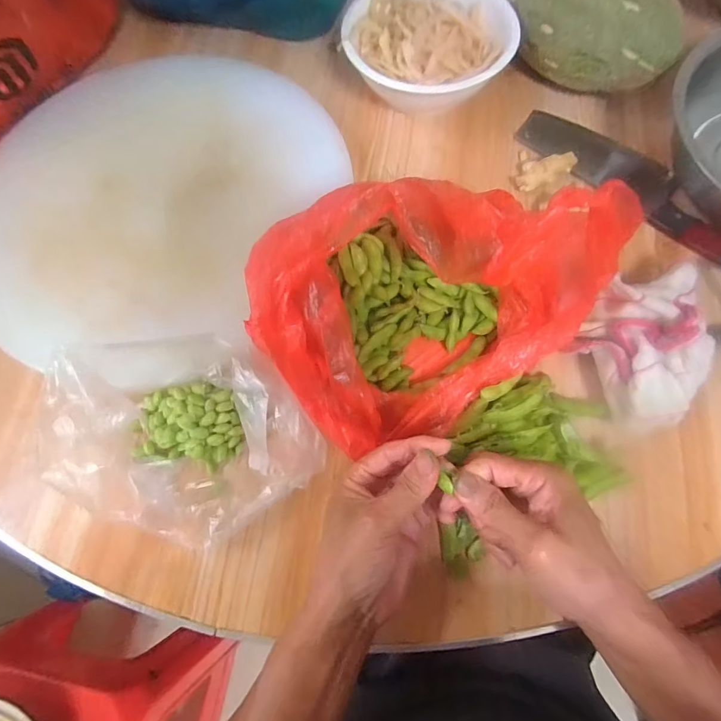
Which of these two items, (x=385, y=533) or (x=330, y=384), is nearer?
(x=385, y=533)

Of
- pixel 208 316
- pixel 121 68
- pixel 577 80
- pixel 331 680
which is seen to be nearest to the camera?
pixel 331 680

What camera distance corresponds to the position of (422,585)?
1.162 ft

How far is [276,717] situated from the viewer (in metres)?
0.278

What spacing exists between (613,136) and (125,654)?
106.7 cm

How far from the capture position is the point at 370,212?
334 mm

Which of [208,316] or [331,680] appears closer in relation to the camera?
[331,680]

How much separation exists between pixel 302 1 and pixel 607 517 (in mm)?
646

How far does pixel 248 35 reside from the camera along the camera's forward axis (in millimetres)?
564

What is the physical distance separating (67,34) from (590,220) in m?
0.609

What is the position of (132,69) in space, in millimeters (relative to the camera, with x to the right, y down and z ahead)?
(-295, -376, 528)

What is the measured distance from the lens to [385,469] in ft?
1.031

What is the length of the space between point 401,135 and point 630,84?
247mm

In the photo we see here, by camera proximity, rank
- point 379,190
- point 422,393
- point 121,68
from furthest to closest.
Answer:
point 121,68, point 422,393, point 379,190

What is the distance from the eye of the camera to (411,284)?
16.30 inches

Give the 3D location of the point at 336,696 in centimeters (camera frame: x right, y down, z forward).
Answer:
(-1.6, 22.2, 28.1)

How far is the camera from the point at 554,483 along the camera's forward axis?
0.282 m

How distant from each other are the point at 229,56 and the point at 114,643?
3.073 feet

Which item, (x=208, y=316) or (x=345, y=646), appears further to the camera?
(x=208, y=316)

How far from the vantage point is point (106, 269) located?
0.416 metres

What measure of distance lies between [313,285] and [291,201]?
0.562ft

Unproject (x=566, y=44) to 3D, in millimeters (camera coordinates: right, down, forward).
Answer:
(224, -346, 461)

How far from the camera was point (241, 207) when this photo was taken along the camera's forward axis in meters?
0.450
